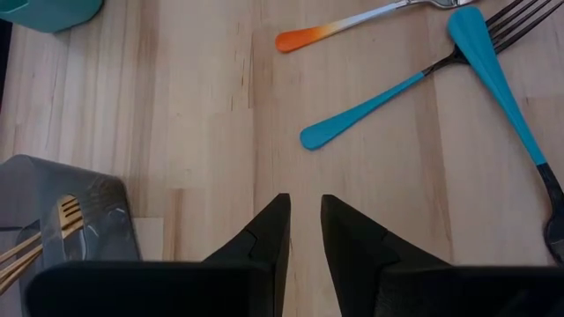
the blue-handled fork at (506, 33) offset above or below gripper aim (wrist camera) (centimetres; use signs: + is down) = -7.1
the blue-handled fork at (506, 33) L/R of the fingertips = right
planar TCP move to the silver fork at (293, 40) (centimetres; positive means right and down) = -0.3, -7.0
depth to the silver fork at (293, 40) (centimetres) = 23.8
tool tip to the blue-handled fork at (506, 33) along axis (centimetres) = 10.3
